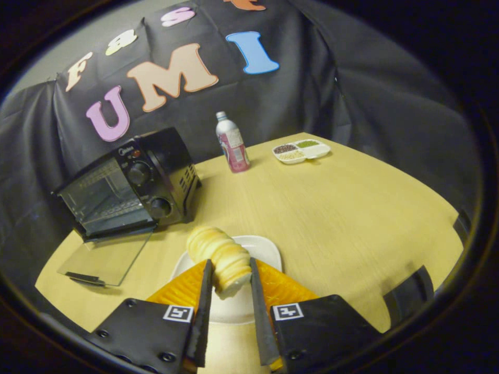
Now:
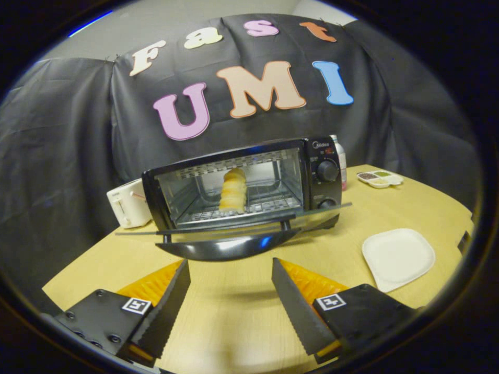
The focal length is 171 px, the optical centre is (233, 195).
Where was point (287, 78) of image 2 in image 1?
[196, 59]
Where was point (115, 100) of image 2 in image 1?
[58, 116]
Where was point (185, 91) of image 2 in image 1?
[106, 96]
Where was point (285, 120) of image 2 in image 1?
[198, 102]
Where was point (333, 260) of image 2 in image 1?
[164, 260]
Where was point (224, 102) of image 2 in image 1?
[138, 99]
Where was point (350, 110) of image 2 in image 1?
[276, 77]
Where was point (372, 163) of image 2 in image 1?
[312, 130]
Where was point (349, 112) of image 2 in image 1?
[274, 79]
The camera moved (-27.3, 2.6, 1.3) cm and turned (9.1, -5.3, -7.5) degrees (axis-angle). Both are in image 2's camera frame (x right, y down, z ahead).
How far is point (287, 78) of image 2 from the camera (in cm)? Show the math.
Match in image 1: (196, 59)
Lens distortion: too large to triangulate
Depth ~ 56.3 cm
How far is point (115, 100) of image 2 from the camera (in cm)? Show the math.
Match in image 1: (58, 116)
Lens distortion: too large to triangulate
Depth ~ 69.2 cm
